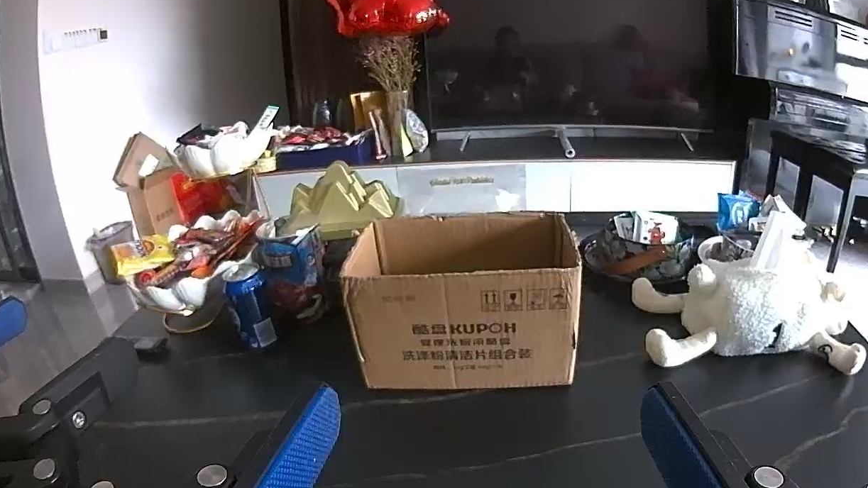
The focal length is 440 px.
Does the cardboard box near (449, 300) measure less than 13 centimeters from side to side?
no
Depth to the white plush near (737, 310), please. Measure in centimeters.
46 centimeters
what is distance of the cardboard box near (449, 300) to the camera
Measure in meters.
0.42 meters
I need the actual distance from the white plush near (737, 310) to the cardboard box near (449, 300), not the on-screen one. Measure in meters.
0.34 meters
